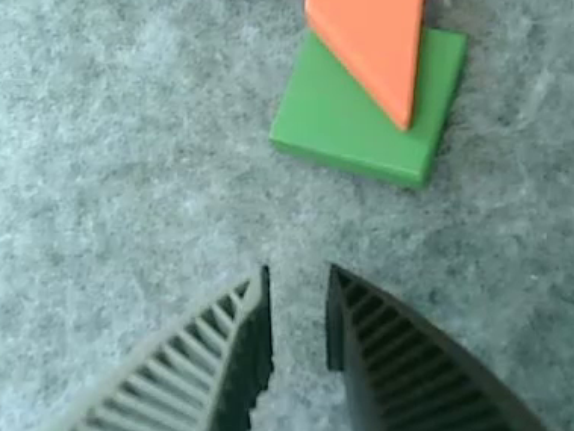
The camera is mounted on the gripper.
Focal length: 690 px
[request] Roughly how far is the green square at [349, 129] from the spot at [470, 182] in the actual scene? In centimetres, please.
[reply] I get 2.6 centimetres.
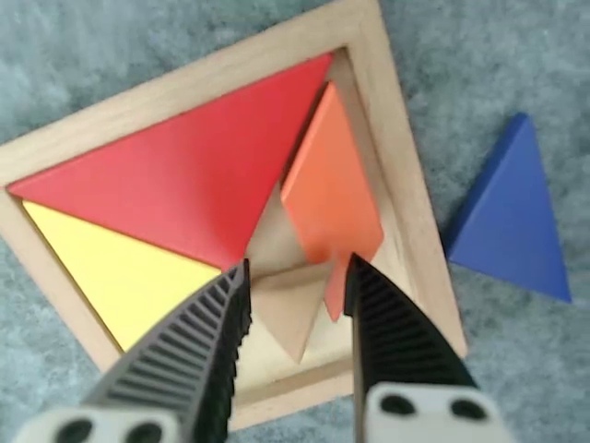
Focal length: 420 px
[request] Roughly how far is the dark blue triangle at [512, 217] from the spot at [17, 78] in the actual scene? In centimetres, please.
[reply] I get 14.6 centimetres.
